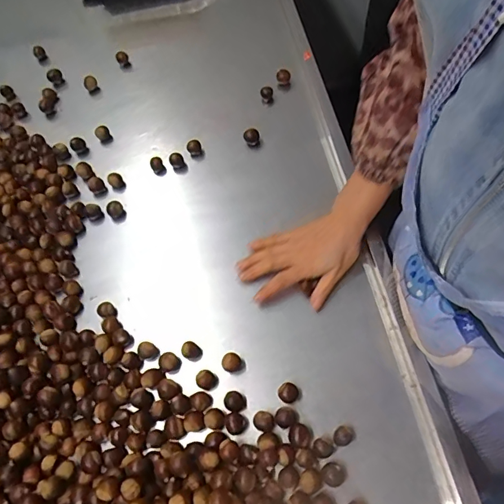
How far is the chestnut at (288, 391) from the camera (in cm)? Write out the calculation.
Edges: (277, 392), (300, 392)
Physical size ≈ 2.6 cm
Size in the image = 300 - 277 = 23 px
Focal length ≈ 430 px
Distance = focal length * physical size / size in the image = 430 * 2.6 / 23 = 48.6 cm
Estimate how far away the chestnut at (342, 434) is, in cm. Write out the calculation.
Edges: (332, 436), (355, 436)
Physical size ≈ 2.4 cm
Size in the image = 355 - 332 = 23 px
Distance = focal length * physical size / size in the image = 430 * 2.4 / 23 = 44.9 cm
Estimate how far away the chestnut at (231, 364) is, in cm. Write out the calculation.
Edges: (221, 363), (243, 363)
Physical size ≈ 2.7 cm
Size in the image = 243 - 221 = 22 px
Distance = focal length * physical size / size in the image = 430 * 2.7 / 22 = 52.8 cm
